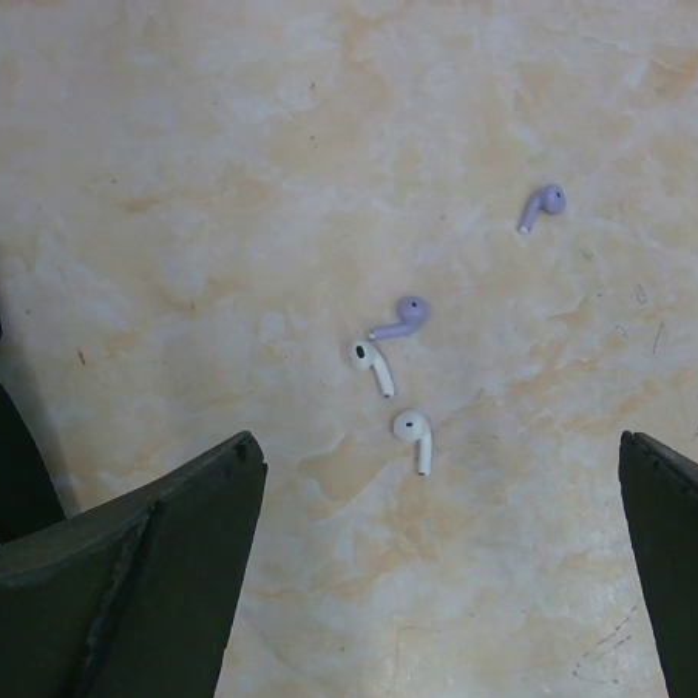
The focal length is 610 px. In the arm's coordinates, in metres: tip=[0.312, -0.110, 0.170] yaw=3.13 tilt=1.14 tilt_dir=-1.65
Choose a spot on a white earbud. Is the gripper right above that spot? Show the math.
White earbud: at (411, 425)
Spot straight below the gripper: (404, 490)
Offset right in the image ≈ 0.003 m
Offset up in the image ≈ 0.031 m
Image right, in the arm's axes = (cos(yaw), sin(yaw)) = (cos(3.13), sin(3.13)) = (-1.000, 0.012)
Image up, in the arm's axes = (-sin(yaw), cos(yaw)) = (-0.012, -1.000)
Move = offset right * image right + offset up * image up = 0.003 * (-1.000, 0.012) + 0.031 * (-0.012, -1.000) = (-0.003, -0.031) m
Target = tip + move = (0.312, -0.110) + (-0.003, -0.031) = (0.309, -0.141) m
Distance to move = sqrt((-0.003)^2 + (-0.031)^2) = 0.031 m
Lined up (within 0.02 m)? 0.031 >= 0.02, so no
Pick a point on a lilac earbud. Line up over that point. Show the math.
Lilac earbud: at (548, 199)
Spot straight below the gripper: (404, 490)
Offset right in the image ≈ 0.075 m
Offset up in the image ≈ 0.155 m
Image right, in the arm's axes = (cos(yaw), sin(yaw)) = (cos(3.13), sin(3.13)) = (-1.000, 0.012)
Image up, in the arm's axes = (-sin(yaw), cos(yaw)) = (-0.012, -1.000)
Move = offset right * image right + offset up * image up = 0.075 * (-1.000, 0.012) + 0.155 * (-0.012, -1.000) = (-0.077, -0.154) m
Target = tip + move = (0.312, -0.110) + (-0.077, -0.154) = (0.235, -0.264) m
Distance to move = sqrt((-0.077)^2 + (-0.154)^2) = 0.172 m
Lined up to begin with (within 0.02 m)? 0.172 >= 0.02, so no
